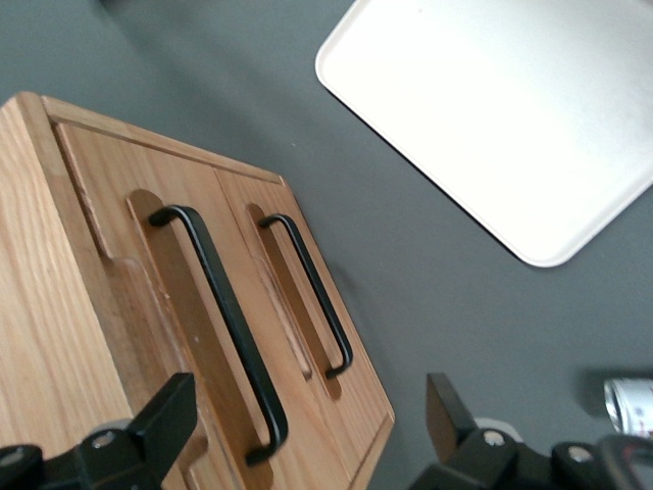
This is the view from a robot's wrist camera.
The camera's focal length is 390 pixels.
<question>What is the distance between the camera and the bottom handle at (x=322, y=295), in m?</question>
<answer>I'd estimate 0.393 m.</answer>
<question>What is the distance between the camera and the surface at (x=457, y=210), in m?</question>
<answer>I'd estimate 0.455 m.</answer>
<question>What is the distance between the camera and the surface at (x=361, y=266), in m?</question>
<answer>I'd estimate 0.495 m.</answer>
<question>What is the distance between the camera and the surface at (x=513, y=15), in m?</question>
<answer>I'd estimate 0.425 m.</answer>
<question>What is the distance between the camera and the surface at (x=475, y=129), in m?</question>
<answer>I'd estimate 0.443 m.</answer>
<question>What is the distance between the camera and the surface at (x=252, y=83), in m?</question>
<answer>I'd estimate 0.533 m.</answer>
